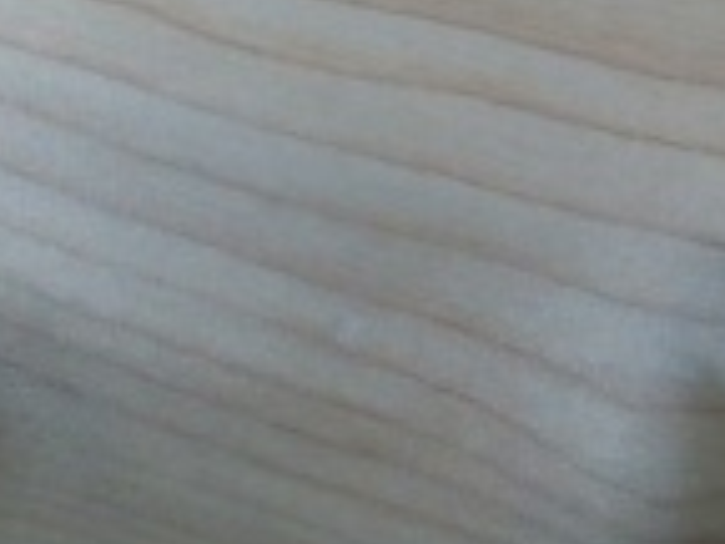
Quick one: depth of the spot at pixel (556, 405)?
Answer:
~10.7 cm
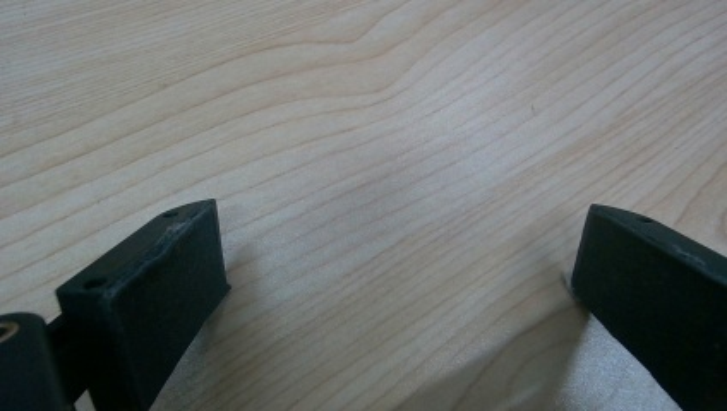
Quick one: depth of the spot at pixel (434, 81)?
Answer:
~13.0 cm
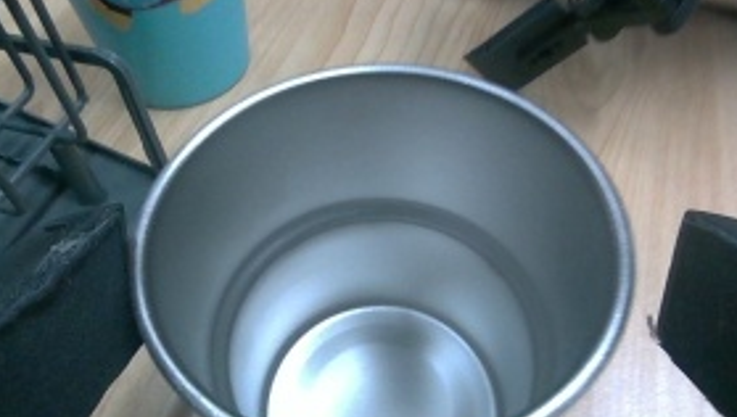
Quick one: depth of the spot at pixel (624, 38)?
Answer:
~25.7 cm
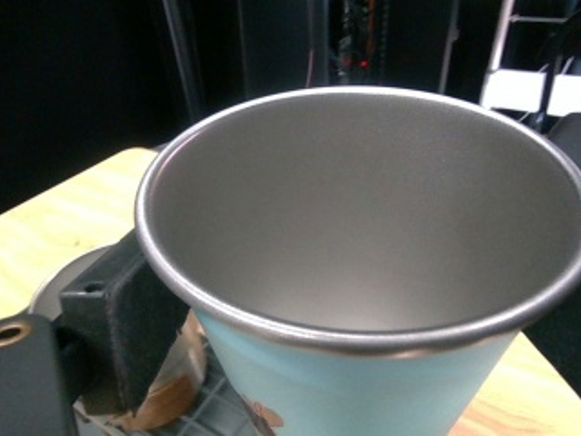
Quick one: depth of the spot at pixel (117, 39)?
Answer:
~126.6 cm
